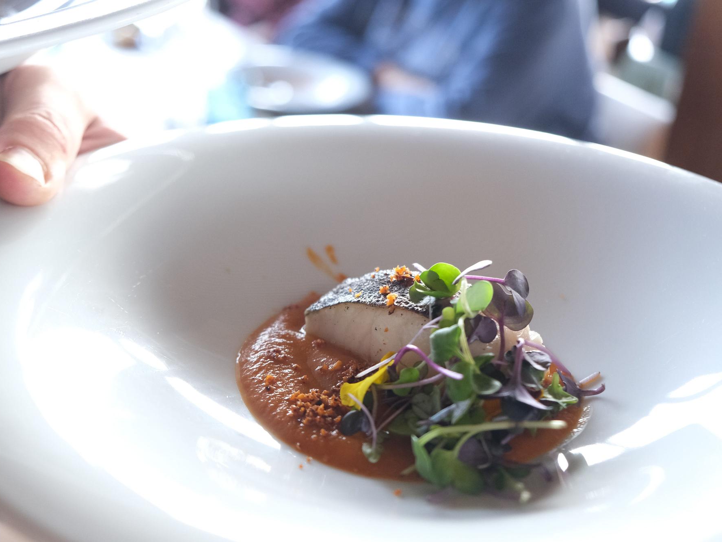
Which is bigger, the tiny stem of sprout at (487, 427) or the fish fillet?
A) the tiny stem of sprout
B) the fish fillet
B
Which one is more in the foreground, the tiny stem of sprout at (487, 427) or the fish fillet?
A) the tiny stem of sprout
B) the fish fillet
A
